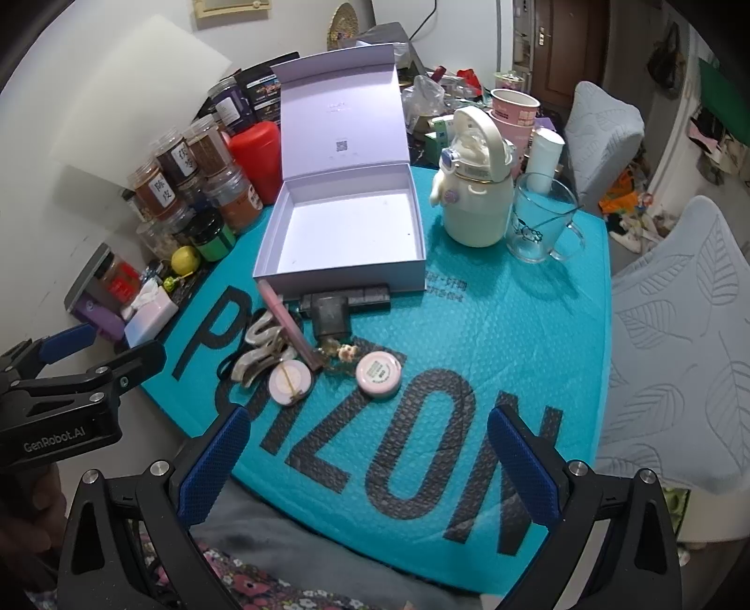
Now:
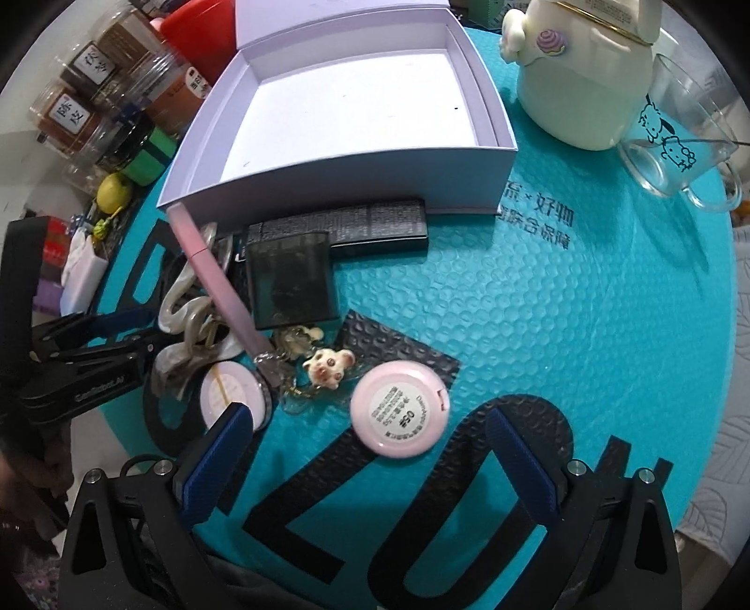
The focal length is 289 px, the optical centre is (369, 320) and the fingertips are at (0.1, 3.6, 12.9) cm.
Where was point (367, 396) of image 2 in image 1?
[363, 366]
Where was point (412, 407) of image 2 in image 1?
[384, 368]
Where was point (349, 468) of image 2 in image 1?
[354, 411]
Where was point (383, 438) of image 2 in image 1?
[371, 383]
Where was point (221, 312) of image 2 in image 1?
[289, 334]
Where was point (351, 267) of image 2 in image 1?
[355, 316]
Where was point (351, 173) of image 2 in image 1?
[357, 273]
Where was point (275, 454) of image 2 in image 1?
[313, 409]
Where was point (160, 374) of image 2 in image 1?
[242, 366]
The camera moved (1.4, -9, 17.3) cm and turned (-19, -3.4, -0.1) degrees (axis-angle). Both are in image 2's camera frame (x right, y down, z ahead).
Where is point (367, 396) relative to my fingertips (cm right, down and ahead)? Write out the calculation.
In image 1: (363, 366)
Lens distortion: small
With the camera's turn undone = (363, 366) rotated by (19, 3.4, 0.1) degrees = (380, 269)
Shift in y = 269 − 396 = -127 px
Pixels from centre = 269 − 320 = -51 px
Depth = (focal length × move down − pixels from centre × move ahead) ÷ shift = (289 × (-9) − (-51) × 17.3) ÷ (-127) = (-2601 − (-882.3)) ÷ (-127) = -1718.7 ÷ (-127) = 13.5 cm
Right of the camera = (x − centre x) × depth ÷ focal length = (367 − 369) × 13.5 ÷ 289 = -0.1 cm
Down from the camera = (y − centre y) × depth ÷ focal length = (396 − 320) × 13.5 ÷ 289 = 3.6 cm
From the fingertips = (right, down, depth) − fingertips = (-0.1, 3.6, 13.5) − (0.1, 3.6, 12.9) = (-0.2, 0.0, 0.6) cm
Between the fingers? maybe
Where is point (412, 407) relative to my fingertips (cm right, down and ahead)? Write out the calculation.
In image 1: (384, 368)
Lens distortion: small
With the camera's turn undone = (384, 368) rotated by (19, 3.4, 0.1) degrees = (401, 271)
Shift in y = 271 − 407 = -136 px
Pixels from centre = 271 − 320 = -49 px
Depth = (focal length × move down − pixels from centre × move ahead) ÷ shift = (289 × (-9) − (-49) × 17.3) ÷ (-136) = (-2601 − (-847.7)) ÷ (-136) = -1753.3 ÷ (-136) = 12.9 cm
Right of the camera ≈ 2.0 cm
Down from the camera ≈ 4.1 cm
From the fingertips = (right, down, depth) − fingertips = (2.0, 4.1, 12.9) − (0.1, 3.6, 12.9) = (1.9, 0.5, 0.0) cm
Between the fingers? yes
